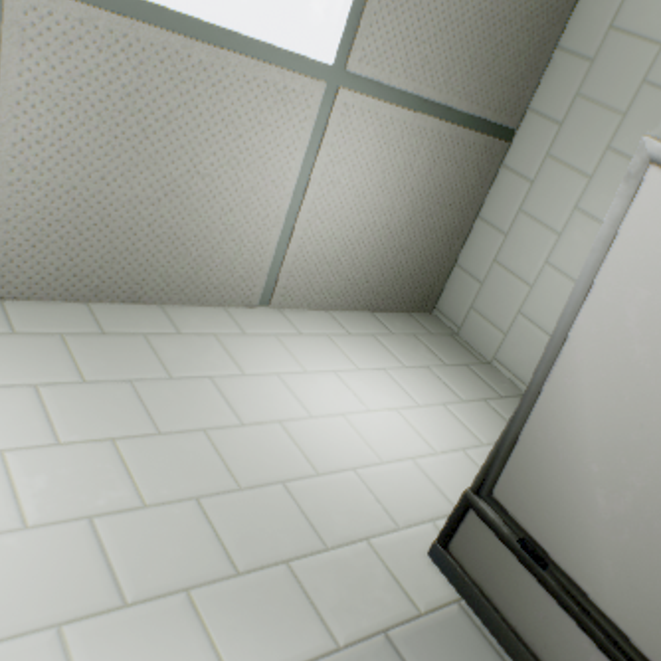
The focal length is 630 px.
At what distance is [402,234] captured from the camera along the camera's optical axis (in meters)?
2.79

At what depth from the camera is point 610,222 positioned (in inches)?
42.6

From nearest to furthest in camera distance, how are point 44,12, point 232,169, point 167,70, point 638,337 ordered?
1. point 638,337
2. point 44,12
3. point 167,70
4. point 232,169

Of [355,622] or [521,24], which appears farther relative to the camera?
[521,24]

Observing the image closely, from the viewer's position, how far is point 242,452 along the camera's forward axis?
1.78m

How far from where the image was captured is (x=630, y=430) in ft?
3.59

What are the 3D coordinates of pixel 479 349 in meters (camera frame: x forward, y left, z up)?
(2.97, -0.72, -0.10)

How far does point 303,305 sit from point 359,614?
1.52 metres

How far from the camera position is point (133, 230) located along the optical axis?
2155 millimetres

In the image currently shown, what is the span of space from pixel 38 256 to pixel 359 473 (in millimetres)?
1182

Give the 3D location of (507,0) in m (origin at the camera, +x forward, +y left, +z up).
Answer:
(2.42, -0.66, 1.20)

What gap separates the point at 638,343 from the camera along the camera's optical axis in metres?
1.06

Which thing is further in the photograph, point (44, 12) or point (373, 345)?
point (373, 345)

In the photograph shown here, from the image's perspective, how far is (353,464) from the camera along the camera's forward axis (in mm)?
1894

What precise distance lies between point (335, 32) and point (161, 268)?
3.16ft

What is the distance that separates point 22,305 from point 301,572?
49.1 inches

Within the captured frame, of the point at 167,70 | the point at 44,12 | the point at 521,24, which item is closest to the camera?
the point at 44,12

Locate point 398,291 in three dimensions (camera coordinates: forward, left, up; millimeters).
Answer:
(2980, -331, 167)

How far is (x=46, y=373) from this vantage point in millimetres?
1814

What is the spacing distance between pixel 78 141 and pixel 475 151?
5.20 feet

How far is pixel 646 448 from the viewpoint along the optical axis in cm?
107

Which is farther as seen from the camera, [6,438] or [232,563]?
[6,438]

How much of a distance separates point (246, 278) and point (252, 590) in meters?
1.36
